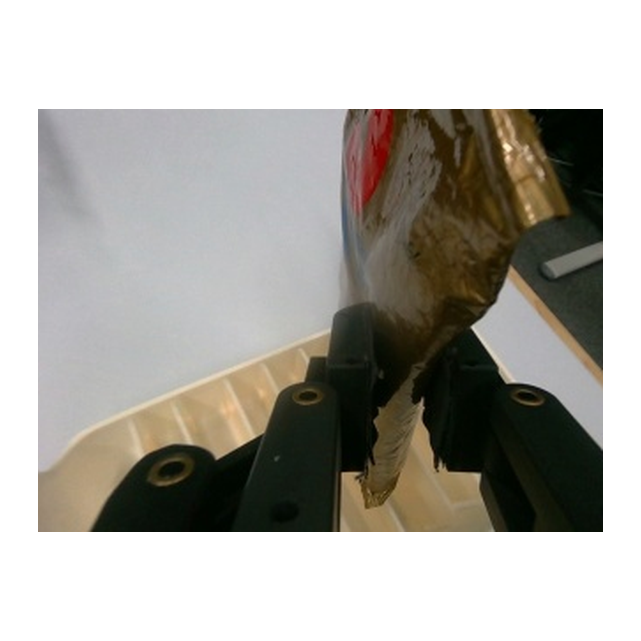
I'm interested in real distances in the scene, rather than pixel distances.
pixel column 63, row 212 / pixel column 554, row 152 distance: 80.3 in
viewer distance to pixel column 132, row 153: 15.3 in
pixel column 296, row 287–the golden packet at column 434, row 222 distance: 11.0 in
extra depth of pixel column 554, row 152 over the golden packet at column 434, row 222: 65.2 in
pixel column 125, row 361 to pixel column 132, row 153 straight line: 8.8 in
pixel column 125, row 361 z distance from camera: 11.1 in
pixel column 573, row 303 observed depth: 51.6 in
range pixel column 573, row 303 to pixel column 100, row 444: 59.2 in
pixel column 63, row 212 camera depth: 13.5 in
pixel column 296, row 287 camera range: 13.3 in
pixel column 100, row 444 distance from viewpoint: 9.8 in
